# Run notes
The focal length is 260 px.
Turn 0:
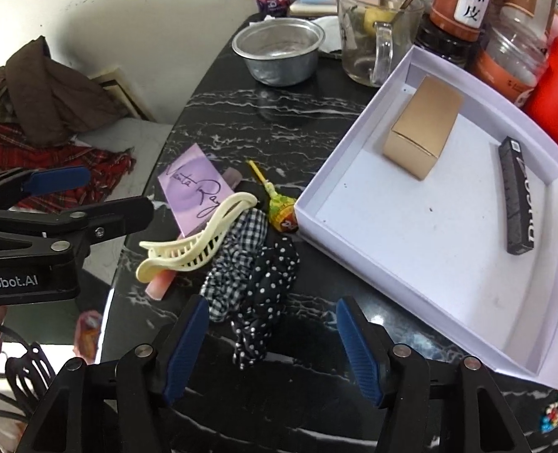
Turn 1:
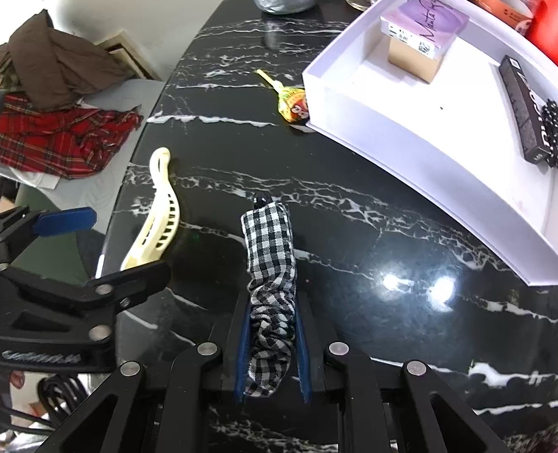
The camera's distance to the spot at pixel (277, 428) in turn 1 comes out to 0.143 m.
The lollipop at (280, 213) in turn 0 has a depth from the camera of 0.185 m.
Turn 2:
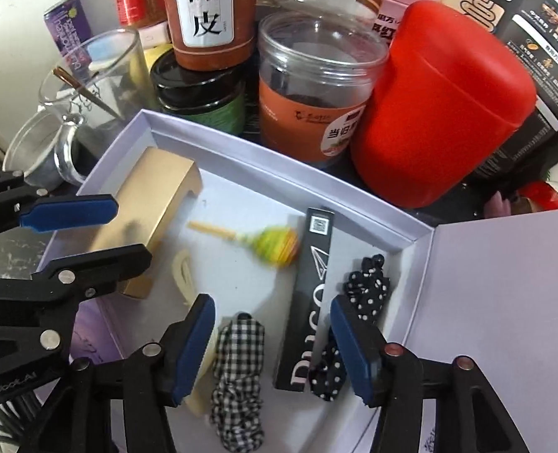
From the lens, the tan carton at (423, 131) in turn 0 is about 0.170 m away.
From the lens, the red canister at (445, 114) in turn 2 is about 0.111 m away.
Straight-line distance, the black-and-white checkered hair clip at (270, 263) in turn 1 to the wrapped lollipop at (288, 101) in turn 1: 0.121 m.
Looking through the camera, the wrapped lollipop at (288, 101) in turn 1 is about 0.167 m away.
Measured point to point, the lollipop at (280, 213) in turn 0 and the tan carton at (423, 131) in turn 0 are 0.133 m apart.
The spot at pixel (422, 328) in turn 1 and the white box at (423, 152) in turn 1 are 0.112 m apart.
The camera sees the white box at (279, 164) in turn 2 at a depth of 0.156 m.
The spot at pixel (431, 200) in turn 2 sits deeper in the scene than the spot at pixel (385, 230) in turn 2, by 0.028 m.
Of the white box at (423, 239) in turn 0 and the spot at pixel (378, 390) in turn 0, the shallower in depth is the spot at pixel (378, 390) in turn 0.
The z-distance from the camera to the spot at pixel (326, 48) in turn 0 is 0.253 m.
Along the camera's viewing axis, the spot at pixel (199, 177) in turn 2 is 0.177 m out.
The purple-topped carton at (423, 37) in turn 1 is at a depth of 0.122 m.
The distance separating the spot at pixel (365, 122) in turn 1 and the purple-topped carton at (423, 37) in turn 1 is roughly 0.091 m.
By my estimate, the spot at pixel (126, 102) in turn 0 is 0.646 m from the camera.
